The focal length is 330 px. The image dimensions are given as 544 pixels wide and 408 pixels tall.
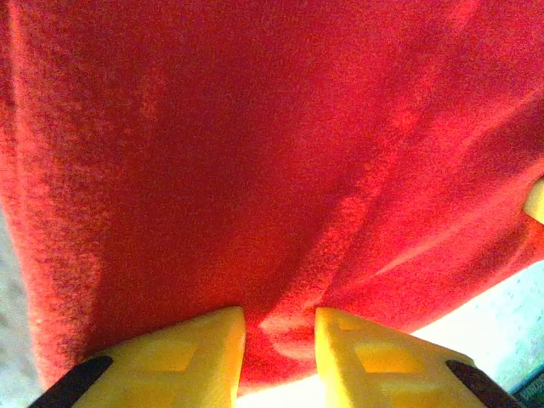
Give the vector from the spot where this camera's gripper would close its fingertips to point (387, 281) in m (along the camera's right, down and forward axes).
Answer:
(0.037, -0.009, 0.015)

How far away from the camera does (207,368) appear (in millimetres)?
61

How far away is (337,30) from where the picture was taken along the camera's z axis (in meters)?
0.065

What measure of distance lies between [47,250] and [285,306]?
0.056 meters

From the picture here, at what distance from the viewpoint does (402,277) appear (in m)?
0.111

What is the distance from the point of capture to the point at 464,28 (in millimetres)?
79

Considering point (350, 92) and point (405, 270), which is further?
point (405, 270)

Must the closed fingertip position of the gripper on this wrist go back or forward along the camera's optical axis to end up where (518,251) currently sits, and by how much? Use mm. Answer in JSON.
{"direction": "forward", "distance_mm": 51}

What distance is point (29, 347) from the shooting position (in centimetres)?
7.1

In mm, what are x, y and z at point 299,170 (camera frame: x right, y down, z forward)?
(6, -8, 75)

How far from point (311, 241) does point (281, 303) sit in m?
0.019

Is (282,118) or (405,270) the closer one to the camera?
(282,118)

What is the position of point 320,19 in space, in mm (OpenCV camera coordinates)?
(9, -35, 63)

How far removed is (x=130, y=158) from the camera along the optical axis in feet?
0.199

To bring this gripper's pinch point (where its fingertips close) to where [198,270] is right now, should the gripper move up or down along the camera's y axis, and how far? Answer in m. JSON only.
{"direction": "up", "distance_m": 0.019}

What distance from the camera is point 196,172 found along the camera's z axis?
0.217 feet

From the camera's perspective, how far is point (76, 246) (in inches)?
2.43

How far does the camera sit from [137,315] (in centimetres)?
7.2

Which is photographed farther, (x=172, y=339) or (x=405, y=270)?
(x=405, y=270)

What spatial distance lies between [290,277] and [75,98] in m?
0.061

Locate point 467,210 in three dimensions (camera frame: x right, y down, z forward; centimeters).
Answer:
(6.4, 0.2, 10.8)

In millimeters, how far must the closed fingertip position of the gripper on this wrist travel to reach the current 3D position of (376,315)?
38

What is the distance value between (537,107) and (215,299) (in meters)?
0.116

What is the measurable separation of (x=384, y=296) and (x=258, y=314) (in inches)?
1.85

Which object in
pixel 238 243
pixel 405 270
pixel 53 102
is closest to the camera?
pixel 53 102

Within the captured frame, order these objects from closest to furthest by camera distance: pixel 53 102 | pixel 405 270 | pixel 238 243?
pixel 53 102
pixel 238 243
pixel 405 270
